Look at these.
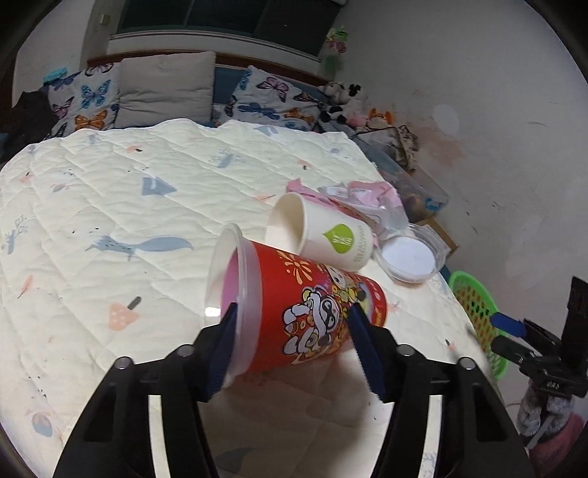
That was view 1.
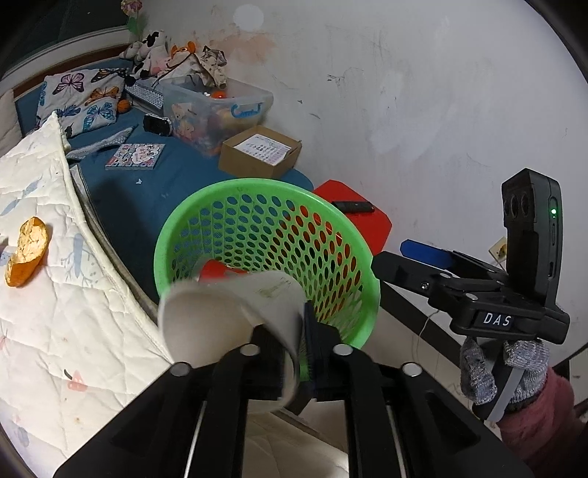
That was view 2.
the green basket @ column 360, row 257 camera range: 0.304m
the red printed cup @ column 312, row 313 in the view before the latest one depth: 0.106m
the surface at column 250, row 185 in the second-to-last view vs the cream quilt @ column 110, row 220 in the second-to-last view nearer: The cream quilt @ column 110, row 220 in the second-to-last view
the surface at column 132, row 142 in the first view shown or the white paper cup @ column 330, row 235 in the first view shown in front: The white paper cup @ column 330, row 235 in the first view shown
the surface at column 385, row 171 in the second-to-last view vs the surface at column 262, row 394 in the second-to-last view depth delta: 0.816m
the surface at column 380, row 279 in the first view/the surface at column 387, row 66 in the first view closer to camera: The surface at column 380, row 279 in the first view
